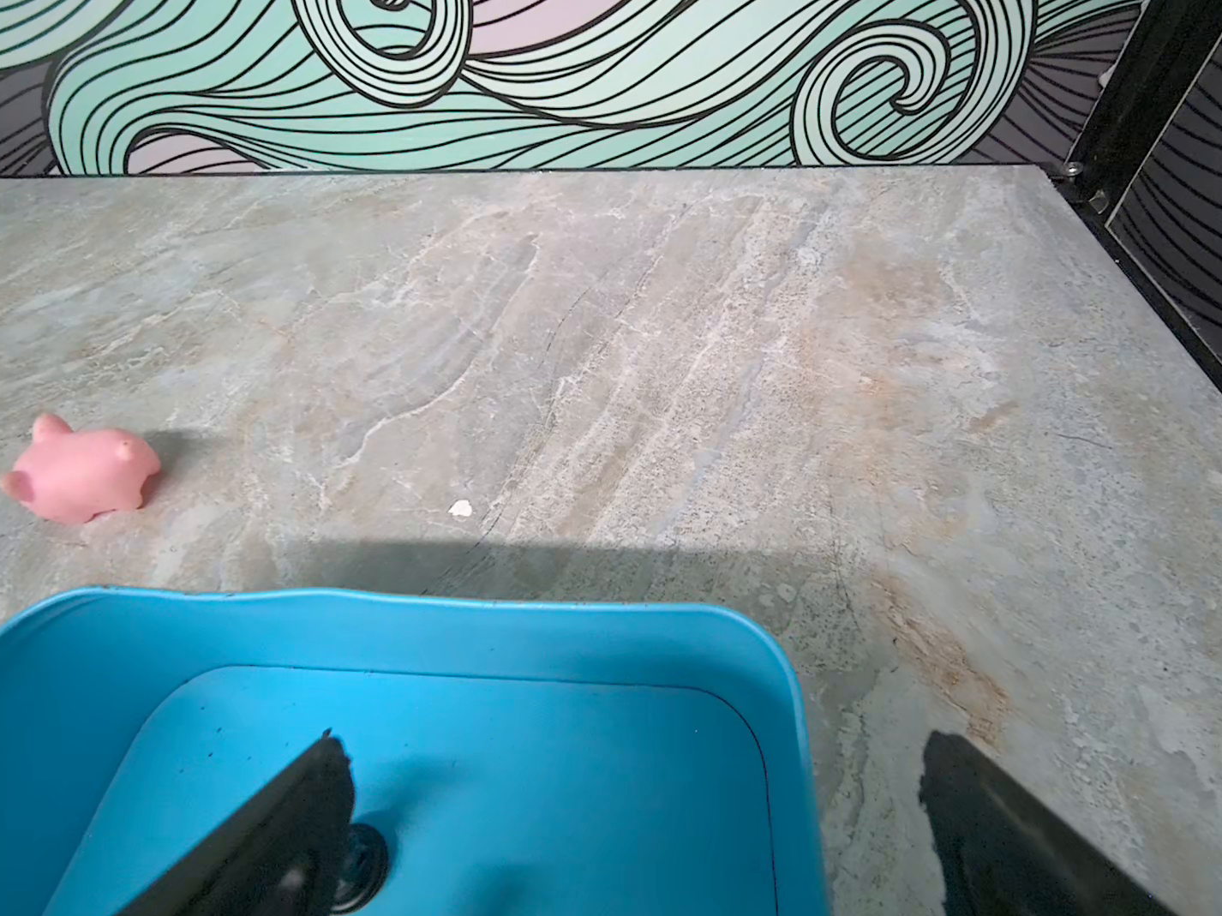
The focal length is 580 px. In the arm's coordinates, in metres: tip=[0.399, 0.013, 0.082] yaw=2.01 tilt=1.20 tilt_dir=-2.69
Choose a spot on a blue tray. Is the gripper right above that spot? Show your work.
Blue tray: pixel (578, 751)
Spot straight below the gripper: (630, 850)
Error right in the image ~ -0.014 m
Error up in the image ~ 0.022 m
Image right, in the arm's axes = (cos(yaw), sin(yaw)) = (cos(2.01), sin(2.01)) = (-0.425, 0.905)
Image up, in the arm's axes = (-sin(yaw), cos(yaw)) = (-0.905, -0.425)
Move = error right * image right + error up * image up = -0.014 * (-0.425, 0.905) + 0.022 * (-0.905, -0.425) = (-0.014, -0.022) m
Target = tip + move = (0.399, 0.013) + (-0.014, -0.022) = (0.385, -0.009) m
Distance to move = sqrt((-0.014)**2 + (-0.022)**2) = 0.026 m
Lined up (within 0.02 m)? 0.026 >= 0.02, so no
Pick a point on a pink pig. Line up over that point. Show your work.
Pink pig: pixel (81, 475)
Spot straight below the gripper: (630, 850)
Error right in the image ~ -0.196 m
Error up in the image ~ 0.104 m
Image right, in the arm's axes = (cos(yaw), sin(yaw)) = (cos(2.01), sin(2.01)) = (-0.425, 0.905)
Image up, in the arm's axes = (-sin(yaw), cos(yaw)) = (-0.905, -0.425)
Move = error right * image right + error up * image up = -0.196 * (-0.425, 0.905) + 0.104 * (-0.905, -0.425) = (-0.011, -0.222) m
Target = tip + move = (0.399, 0.013) + (-0.011, -0.222) = (0.388, -0.209) m
Distance to move = sqrt((-0.011)**2 + (-0.222)**2) = 0.222 m
Lined up before moving (within 0.02 m)? 0.222 >= 0.02, so no
